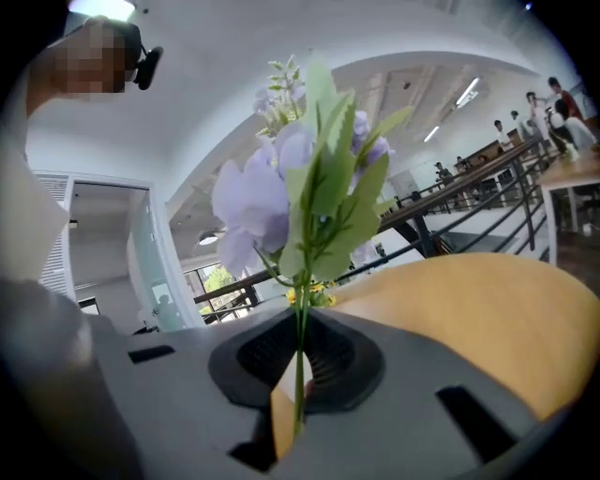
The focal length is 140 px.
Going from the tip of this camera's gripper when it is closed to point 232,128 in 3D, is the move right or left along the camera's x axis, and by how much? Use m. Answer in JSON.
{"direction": "left", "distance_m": 0.563}

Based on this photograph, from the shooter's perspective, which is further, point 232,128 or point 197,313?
point 197,313

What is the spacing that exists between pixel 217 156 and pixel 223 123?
30.7cm

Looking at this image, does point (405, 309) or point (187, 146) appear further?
point (187, 146)

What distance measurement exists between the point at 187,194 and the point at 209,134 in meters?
0.721

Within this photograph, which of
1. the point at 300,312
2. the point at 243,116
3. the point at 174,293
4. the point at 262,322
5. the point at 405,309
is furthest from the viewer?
the point at 174,293

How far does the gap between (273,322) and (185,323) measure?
1.640 metres

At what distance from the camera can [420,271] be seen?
467 mm

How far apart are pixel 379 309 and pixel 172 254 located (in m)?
1.742

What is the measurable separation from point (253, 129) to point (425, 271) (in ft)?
4.956

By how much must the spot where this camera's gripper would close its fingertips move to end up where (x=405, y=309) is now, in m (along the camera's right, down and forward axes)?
(0.314, 0.157, 0.224)

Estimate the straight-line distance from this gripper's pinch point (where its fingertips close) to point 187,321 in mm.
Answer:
1610

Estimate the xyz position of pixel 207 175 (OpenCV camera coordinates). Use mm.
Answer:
(-977, -658, 1259)

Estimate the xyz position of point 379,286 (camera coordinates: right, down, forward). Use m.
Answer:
(0.339, 0.208, 0.546)

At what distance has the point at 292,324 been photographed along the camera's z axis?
0.305 feet

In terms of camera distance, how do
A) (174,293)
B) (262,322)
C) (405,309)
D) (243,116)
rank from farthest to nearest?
(174,293), (243,116), (405,309), (262,322)

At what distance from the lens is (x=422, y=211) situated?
2.210ft

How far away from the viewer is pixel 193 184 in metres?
1.252

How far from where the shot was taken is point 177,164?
1.182 metres

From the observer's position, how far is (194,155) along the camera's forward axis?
1.088 meters

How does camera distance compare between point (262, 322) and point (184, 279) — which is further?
point (184, 279)

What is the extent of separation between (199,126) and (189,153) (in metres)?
0.315

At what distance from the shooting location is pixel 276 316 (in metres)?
0.088

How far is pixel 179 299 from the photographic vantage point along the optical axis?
41.57 inches

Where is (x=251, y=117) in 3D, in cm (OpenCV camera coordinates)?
(-38.9, -96.2, 89.0)

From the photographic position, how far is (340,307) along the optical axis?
0.532m

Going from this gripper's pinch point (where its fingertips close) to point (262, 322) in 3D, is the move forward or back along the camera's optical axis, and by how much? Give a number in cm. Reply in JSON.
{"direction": "back", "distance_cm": 3.1}
